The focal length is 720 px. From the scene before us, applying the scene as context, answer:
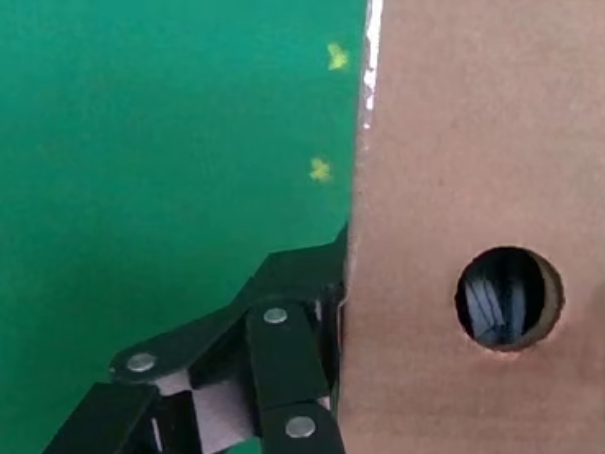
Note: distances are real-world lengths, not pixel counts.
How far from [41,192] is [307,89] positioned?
148 millimetres

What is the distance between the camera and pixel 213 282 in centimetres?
38.9

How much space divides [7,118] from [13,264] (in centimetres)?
7.6

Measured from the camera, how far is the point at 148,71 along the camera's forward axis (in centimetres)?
39.5

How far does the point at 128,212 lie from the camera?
1.294 ft

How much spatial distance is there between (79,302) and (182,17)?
6.26 inches

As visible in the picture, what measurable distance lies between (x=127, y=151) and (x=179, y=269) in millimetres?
68

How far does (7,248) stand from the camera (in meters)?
0.40

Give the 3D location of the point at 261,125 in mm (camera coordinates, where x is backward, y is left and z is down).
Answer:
(-389, 20, -54)

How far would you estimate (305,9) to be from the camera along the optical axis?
15.26 inches

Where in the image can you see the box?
[499,54]

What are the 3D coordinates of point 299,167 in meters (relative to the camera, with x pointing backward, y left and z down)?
(-0.386, 0.001, -0.031)

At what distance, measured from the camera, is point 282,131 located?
0.39m

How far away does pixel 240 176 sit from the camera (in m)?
0.39

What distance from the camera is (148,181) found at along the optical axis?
0.39m
